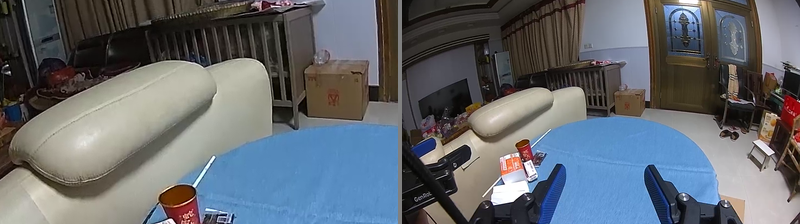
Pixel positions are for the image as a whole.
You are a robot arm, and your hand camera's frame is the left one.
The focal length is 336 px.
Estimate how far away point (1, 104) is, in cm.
327.7
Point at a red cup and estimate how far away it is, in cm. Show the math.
Position in the image: (178, 205)
Opposite edges: (165, 213), (199, 208)
Apparent size = √((199 - 165)² + (213 - 208)²) = 34 px
Actual size ≈ 5.8 cm
Depth = focal length · actual size / apparent size = 336 · 5.8 / 34 = 57.3 cm
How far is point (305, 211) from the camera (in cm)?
61.5
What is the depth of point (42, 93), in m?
3.208
